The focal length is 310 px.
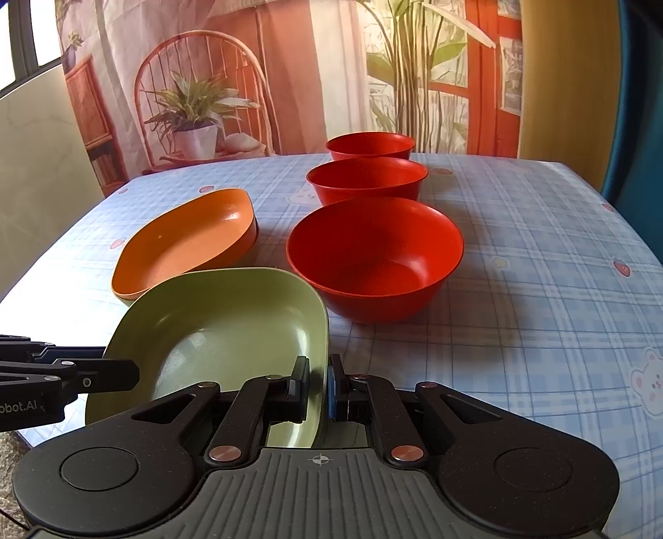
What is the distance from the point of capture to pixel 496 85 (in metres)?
0.407

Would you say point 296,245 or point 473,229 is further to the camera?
point 473,229

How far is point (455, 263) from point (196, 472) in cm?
17.2

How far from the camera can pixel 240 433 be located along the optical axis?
0.208 ft

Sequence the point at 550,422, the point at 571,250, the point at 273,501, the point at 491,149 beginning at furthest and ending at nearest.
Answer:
the point at 491,149
the point at 571,250
the point at 550,422
the point at 273,501

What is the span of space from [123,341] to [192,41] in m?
0.691

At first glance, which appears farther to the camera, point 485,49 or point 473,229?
point 485,49

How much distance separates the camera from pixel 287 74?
0.523 m

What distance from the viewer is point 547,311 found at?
0.202m

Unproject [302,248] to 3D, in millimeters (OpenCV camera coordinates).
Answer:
(-12, -30, 228)

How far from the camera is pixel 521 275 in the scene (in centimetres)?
23.3

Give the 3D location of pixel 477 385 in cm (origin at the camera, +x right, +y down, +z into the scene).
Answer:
(10.1, 6.1, 17.3)

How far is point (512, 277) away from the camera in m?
0.233

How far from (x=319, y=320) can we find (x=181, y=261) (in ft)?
0.668

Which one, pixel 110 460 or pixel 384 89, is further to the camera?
pixel 384 89

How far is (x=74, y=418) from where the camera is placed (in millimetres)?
178

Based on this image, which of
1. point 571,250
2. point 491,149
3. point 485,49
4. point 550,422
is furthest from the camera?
point 491,149

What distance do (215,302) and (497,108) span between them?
58.0 cm

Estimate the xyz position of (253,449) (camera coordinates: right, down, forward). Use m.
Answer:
(-0.014, 0.034, 0.059)

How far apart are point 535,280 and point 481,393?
0.129 meters

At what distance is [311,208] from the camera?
35.7 cm

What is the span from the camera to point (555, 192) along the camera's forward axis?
13.25 inches

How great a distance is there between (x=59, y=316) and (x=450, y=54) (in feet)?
2.367
